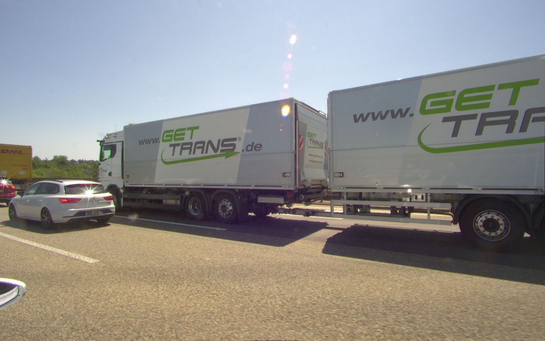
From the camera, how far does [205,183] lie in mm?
9454

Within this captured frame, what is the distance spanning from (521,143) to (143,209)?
44.9 feet

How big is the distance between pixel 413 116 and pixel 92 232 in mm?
8717

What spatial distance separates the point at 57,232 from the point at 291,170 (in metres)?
6.77

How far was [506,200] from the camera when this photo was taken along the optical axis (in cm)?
586

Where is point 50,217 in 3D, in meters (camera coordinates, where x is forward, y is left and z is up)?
(8.22, 6.57, -1.19)

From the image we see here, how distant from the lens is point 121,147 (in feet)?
40.2

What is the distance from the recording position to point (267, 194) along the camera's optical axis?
29.8ft

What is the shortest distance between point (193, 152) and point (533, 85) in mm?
8980

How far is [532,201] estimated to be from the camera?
5.66 metres

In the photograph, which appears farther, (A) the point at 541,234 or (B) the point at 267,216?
(B) the point at 267,216

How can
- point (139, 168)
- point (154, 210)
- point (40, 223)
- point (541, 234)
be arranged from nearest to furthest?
point (541, 234)
point (40, 223)
point (139, 168)
point (154, 210)

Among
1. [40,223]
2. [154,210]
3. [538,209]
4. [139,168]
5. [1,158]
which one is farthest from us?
[1,158]

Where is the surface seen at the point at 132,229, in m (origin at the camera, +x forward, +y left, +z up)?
(8.21, 4.14, -1.51)

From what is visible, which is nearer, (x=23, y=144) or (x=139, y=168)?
(x=139, y=168)

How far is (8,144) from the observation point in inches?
878

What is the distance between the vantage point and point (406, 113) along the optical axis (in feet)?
20.6

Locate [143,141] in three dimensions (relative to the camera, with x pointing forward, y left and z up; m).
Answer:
(11.20, 5.20, 1.32)

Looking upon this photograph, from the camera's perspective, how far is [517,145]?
5.32 meters

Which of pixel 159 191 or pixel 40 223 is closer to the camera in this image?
pixel 40 223

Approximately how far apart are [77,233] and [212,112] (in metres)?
5.13

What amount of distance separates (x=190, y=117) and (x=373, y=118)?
20.6 ft

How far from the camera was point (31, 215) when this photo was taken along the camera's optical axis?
8799mm
